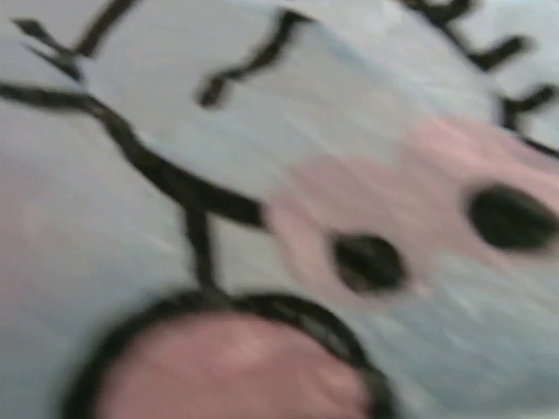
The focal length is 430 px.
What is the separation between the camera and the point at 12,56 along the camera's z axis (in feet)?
0.524

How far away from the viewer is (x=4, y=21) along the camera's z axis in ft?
0.514

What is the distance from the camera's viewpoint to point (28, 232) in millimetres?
167

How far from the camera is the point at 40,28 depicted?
0.165 meters

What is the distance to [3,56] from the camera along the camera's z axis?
0.158 meters
